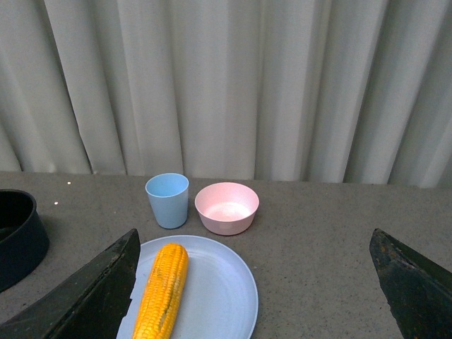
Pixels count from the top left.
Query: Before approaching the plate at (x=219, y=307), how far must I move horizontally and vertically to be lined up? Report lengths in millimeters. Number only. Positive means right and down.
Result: [-18, 282]
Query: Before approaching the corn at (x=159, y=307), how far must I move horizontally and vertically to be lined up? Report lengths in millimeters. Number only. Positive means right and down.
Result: [-89, 239]
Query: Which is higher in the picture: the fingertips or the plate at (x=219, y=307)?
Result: the fingertips
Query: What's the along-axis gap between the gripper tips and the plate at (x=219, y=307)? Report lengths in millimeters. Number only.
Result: 164
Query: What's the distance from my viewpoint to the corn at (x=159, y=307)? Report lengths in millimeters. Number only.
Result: 336
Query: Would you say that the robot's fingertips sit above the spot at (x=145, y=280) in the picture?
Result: yes
